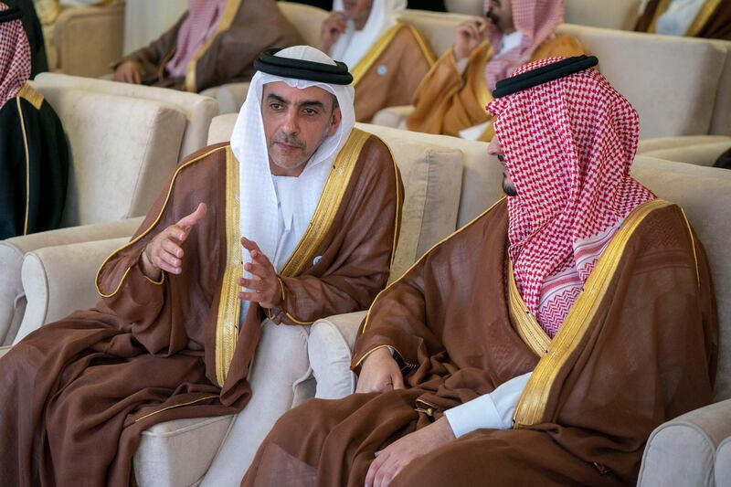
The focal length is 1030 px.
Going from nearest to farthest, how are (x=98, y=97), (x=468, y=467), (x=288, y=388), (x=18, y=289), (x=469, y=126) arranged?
(x=468, y=467)
(x=288, y=388)
(x=18, y=289)
(x=98, y=97)
(x=469, y=126)

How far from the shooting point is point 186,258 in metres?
2.85

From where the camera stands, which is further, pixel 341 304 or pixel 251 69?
pixel 251 69

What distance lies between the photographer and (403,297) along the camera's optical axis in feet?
9.02

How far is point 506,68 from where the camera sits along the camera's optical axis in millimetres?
4926

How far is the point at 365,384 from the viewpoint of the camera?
2.50m

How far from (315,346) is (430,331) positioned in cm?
31

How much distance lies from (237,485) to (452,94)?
9.44ft

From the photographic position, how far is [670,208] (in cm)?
236

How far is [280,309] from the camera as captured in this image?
8.84 ft

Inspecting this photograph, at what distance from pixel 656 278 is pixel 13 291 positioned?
199 centimetres

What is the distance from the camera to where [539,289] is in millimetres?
2451

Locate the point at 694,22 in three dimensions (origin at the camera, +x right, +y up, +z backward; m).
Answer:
(1.66, 1.11, -5.20)

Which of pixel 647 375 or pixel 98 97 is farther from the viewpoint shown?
pixel 98 97

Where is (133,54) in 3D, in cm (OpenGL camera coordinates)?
(-134, 110, -599)

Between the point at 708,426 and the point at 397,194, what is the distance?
4.03 ft

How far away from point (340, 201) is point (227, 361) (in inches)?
21.2

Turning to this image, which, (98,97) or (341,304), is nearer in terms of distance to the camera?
(341,304)

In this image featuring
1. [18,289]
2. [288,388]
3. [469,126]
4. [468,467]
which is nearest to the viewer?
[468,467]

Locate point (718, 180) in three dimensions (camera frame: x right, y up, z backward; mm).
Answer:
(878, 157, -2568)

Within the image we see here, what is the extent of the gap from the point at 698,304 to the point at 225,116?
1.84m

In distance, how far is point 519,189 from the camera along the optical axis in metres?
2.49

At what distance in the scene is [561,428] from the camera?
2.17 metres
